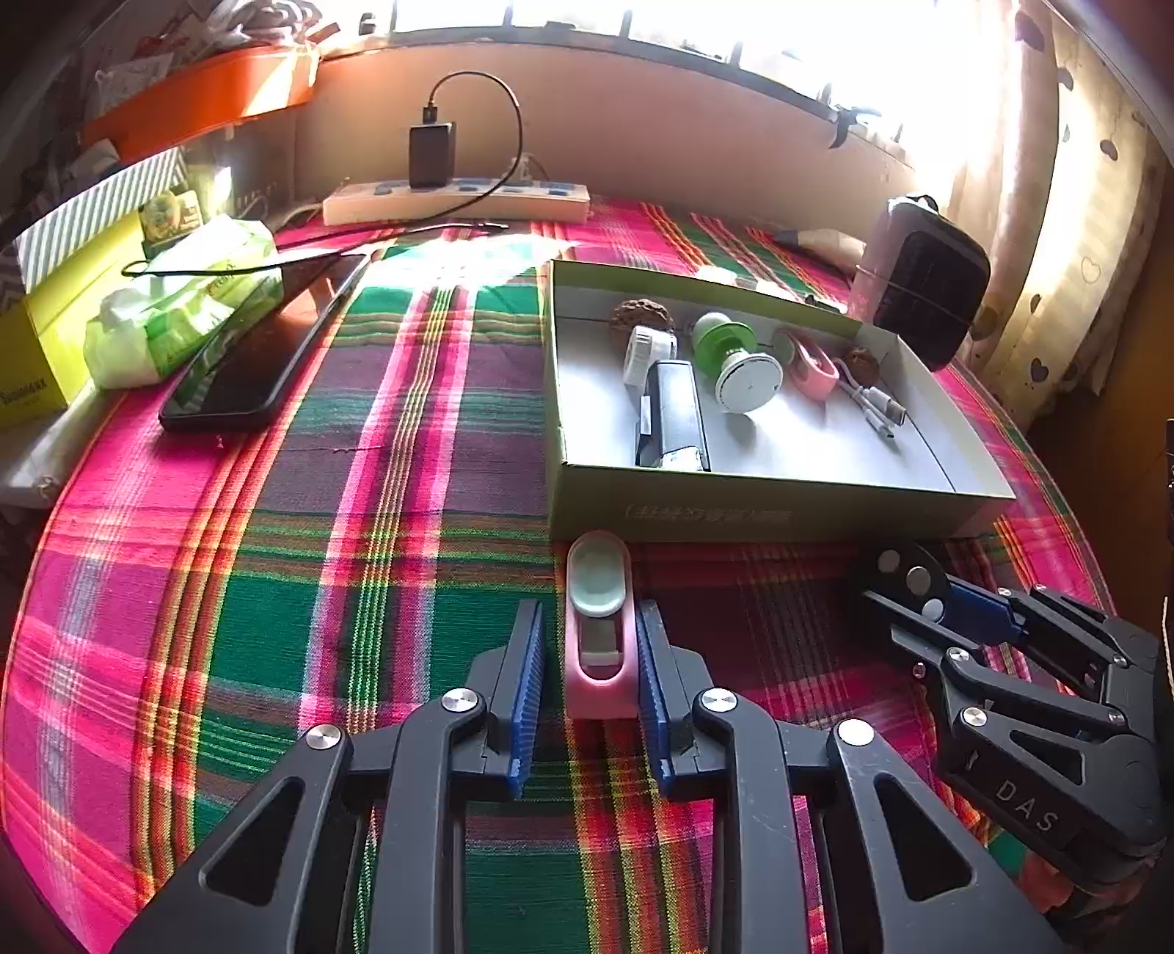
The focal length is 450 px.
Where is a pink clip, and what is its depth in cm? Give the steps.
Pixel: (601, 660)
Endpoints: (564, 625), (634, 625)
Size in the image = 634 - 564 = 70 px
Actual size: about 1.7 cm
Depth = focal length * actual size / size in the image = 450 * 1.7 / 70 = 10.9 cm
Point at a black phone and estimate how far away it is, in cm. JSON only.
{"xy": [234, 385], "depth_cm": 16.4}
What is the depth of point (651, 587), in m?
0.141
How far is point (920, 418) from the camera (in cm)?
23.2
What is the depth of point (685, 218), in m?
0.447
